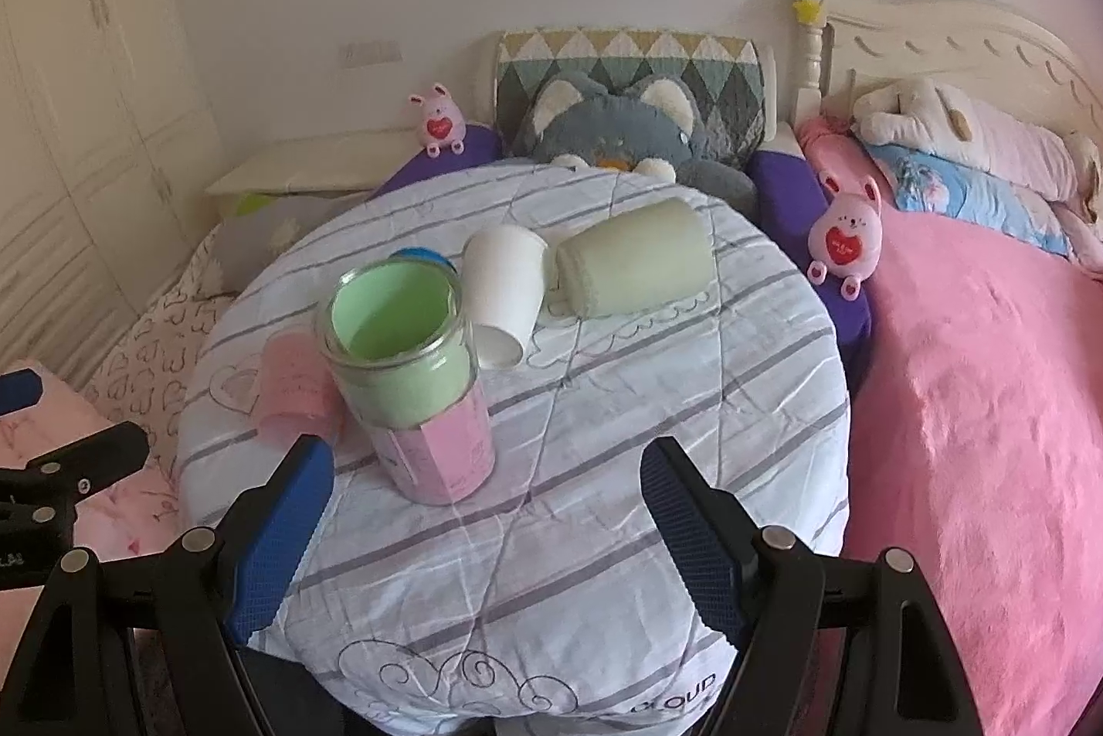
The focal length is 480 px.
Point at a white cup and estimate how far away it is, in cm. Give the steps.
Location: (503, 294)
Edges: (503, 225), (503, 366)
Size in pixels = 366 - 225 = 141 px
True size ≈ 10.4 cm
Distance from the camera = focal length * true size / size in pixels = 480 * 10.4 / 141 = 35.4 cm
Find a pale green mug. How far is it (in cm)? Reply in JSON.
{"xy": [637, 256], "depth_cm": 32.5}
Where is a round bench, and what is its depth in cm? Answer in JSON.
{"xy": [571, 532], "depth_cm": 23.3}
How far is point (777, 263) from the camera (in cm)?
37.8
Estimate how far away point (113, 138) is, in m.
1.348
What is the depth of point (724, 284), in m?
0.367
